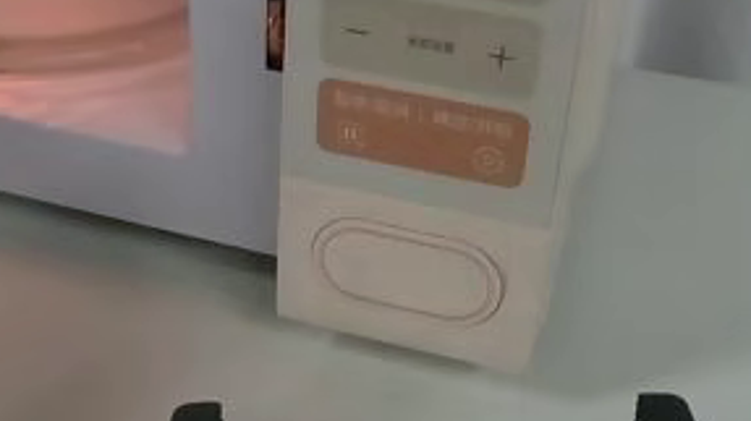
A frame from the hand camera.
distance camera to the button seen at (425, 275) (centimetres): 30.2
the button seen at (425, 275) long side (centimetres): 5.6
